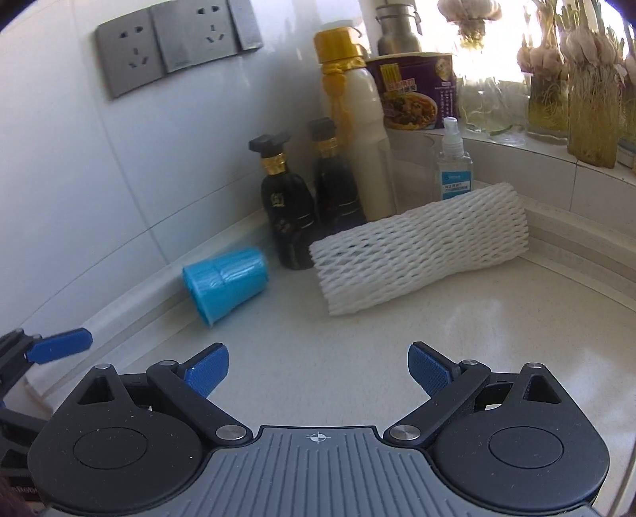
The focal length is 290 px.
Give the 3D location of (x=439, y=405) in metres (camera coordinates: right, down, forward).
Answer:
(0.029, 0.033, 0.066)

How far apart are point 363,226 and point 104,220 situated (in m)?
0.251

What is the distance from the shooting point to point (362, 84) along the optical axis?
0.264 metres

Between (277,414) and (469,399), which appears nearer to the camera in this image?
(469,399)

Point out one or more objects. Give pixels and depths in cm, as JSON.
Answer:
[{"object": "small spray bottle", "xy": [451, 162], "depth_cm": 26.1}, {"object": "noodle cup", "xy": [415, 91], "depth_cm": 29.3}]

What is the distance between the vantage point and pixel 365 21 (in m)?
0.310

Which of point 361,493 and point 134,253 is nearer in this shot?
point 361,493

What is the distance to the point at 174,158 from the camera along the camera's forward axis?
0.828 feet

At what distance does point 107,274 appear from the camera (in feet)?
0.808

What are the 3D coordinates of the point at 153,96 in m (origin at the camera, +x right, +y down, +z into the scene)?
(-0.161, -0.168, 0.212)

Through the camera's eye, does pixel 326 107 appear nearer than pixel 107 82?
No

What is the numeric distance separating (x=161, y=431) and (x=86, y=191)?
26.5 cm

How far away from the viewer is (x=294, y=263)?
329 millimetres

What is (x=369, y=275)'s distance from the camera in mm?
247

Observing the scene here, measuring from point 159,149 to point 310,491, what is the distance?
0.297 metres

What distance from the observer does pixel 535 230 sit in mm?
250

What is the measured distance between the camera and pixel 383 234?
256 mm

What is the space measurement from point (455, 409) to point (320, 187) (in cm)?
27.4
